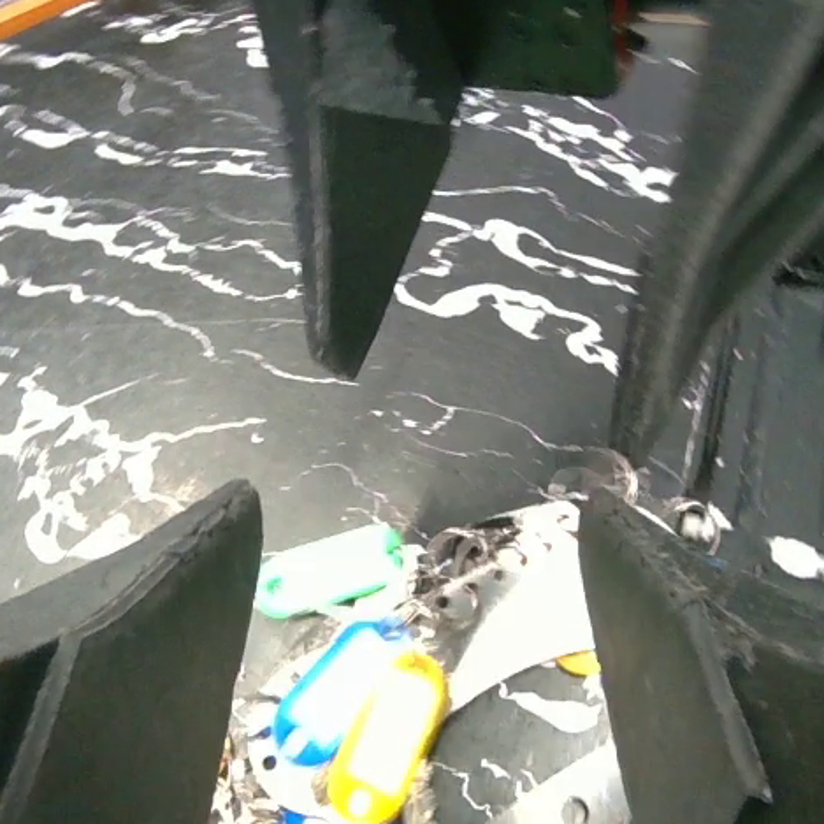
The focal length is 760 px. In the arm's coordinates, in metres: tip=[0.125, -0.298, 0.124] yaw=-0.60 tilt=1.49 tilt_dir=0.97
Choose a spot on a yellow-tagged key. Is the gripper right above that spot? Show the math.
Yellow-tagged key: pixel (389, 744)
Spot straight below the gripper: (416, 653)
Error right in the picture ~ -0.007 m
Error up in the picture ~ -0.027 m
Picture right, in the arm's axes = (cos(yaw), sin(yaw)) = (cos(-0.60), sin(-0.60)) = (0.825, -0.565)
Picture up, in the arm's axes = (-sin(yaw), cos(yaw)) = (0.565, 0.825)
Move = error right * picture right + error up * picture up = -0.007 * (0.825, -0.565) + (-0.027) * (0.565, 0.825) = (-0.021, -0.018) m
Goal = tip + move = (0.125, -0.298) + (-0.021, -0.018) = (0.104, -0.316) m
Distance to move = sqrt((-0.021)**2 + (-0.018)**2) = 0.028 m
Lined up (within 0.02 m)? 0.028 >= 0.02, so no
